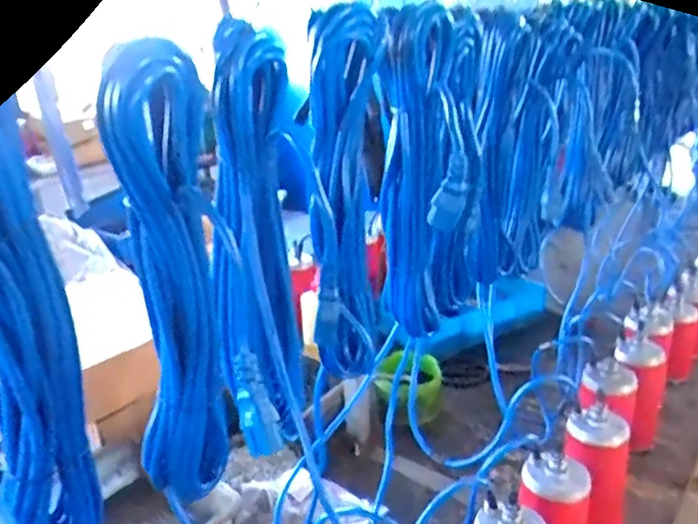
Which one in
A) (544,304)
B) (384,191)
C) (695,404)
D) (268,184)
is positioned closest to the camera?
(268,184)

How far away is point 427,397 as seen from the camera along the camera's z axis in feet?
3.517

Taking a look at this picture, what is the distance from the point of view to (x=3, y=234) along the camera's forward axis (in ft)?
1.117

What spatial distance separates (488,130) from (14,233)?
0.554 meters

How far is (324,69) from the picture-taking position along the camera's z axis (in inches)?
20.74

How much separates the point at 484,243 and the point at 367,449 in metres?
0.411

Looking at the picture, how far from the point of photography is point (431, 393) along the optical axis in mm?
1069

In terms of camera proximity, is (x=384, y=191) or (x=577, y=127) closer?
(x=384, y=191)

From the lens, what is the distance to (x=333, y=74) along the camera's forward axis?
0.528 meters

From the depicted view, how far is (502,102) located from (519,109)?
2.7 cm

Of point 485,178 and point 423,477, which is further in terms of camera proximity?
point 423,477

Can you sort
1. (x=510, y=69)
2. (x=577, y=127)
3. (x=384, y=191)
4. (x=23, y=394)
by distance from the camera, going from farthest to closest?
1. (x=577, y=127)
2. (x=510, y=69)
3. (x=384, y=191)
4. (x=23, y=394)

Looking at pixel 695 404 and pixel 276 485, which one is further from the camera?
pixel 695 404

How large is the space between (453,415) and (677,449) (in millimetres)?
365

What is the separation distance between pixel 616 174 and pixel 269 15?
799 millimetres

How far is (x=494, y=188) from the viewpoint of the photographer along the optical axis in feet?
2.573

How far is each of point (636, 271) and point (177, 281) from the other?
3.553ft

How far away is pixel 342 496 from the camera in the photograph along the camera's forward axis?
90.4cm

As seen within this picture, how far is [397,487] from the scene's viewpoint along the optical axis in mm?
997

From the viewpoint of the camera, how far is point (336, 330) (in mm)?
637

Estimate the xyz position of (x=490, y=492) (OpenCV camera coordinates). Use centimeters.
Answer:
(15.1, 24.5, 67.9)

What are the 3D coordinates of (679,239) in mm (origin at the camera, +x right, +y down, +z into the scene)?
(668, -45, 1292)

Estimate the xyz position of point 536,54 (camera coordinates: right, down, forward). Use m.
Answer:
(0.222, -0.245, 0.753)
